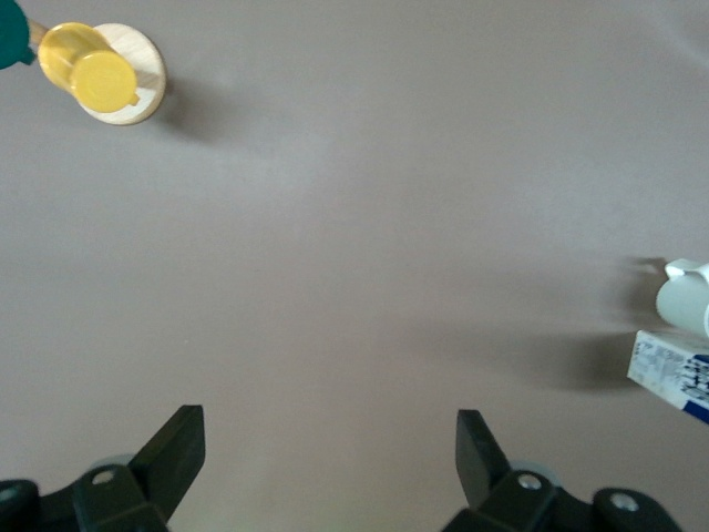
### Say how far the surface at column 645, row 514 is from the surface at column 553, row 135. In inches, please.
Around 22.7 in.

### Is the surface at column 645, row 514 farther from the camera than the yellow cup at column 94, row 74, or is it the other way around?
The yellow cup at column 94, row 74 is farther.

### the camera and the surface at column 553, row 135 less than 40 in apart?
Yes.

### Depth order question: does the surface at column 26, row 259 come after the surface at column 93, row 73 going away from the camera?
Yes.

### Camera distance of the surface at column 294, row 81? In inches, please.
Roughly 23.0 in.

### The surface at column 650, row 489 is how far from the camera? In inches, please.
Looks like 25.4 in.

